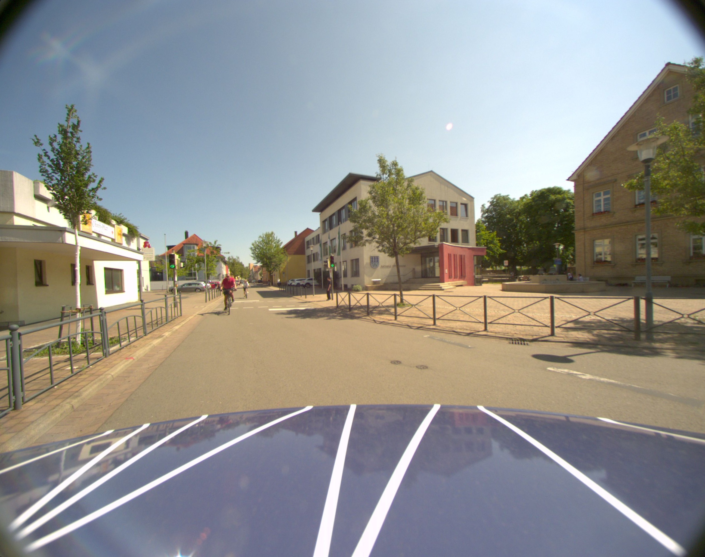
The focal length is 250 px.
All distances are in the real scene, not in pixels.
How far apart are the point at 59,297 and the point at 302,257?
47.8 m

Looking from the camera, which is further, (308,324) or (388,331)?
(308,324)

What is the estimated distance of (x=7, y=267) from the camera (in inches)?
329

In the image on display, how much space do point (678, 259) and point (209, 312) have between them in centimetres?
3047

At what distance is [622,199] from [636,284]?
674 centimetres

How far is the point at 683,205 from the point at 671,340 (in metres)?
4.38

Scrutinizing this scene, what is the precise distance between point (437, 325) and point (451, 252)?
18.5 metres

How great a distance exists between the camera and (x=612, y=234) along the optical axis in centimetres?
2027

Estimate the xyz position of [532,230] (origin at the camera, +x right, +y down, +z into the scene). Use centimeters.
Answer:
(2598, -739, 3608)

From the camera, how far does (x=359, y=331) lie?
8174 millimetres

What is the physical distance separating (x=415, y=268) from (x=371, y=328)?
66.6 ft

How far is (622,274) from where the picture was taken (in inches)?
781

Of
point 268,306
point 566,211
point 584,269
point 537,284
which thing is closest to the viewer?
point 268,306

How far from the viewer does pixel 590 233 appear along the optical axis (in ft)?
70.9

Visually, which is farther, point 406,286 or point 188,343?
point 406,286

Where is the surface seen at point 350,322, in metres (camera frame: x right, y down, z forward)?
(-0.13, 1.68, 9.94)

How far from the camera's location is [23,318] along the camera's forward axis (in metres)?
8.65

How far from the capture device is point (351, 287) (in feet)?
93.7

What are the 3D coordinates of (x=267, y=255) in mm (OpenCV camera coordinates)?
(-17740, -5199, 50639)

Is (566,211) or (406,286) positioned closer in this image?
(406,286)

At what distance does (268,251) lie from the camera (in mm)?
50441

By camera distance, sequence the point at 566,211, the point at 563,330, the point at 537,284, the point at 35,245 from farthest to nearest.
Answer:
the point at 566,211
the point at 537,284
the point at 35,245
the point at 563,330

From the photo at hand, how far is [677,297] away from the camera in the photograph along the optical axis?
12.2m
